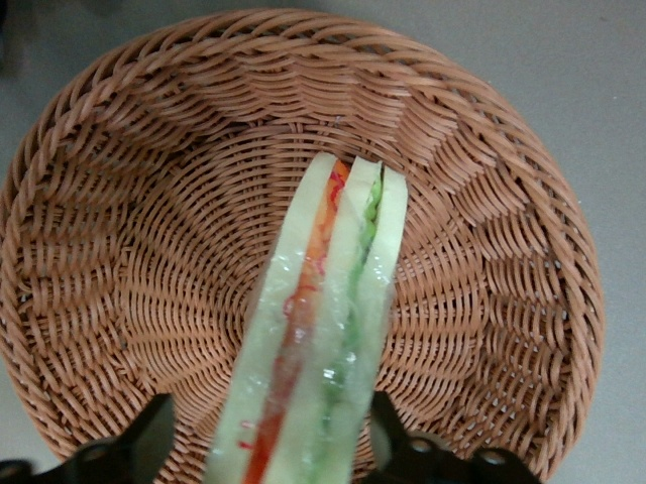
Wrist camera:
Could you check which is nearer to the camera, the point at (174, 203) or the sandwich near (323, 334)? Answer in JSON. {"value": "sandwich near (323, 334)"}
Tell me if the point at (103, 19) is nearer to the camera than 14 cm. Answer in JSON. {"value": false}
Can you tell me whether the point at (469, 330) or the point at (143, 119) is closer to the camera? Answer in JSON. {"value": "point at (143, 119)"}
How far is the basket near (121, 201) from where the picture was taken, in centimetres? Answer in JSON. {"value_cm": 21.3}
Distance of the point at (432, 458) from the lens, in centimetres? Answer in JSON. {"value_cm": 10.1}
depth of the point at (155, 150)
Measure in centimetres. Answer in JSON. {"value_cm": 20.1}
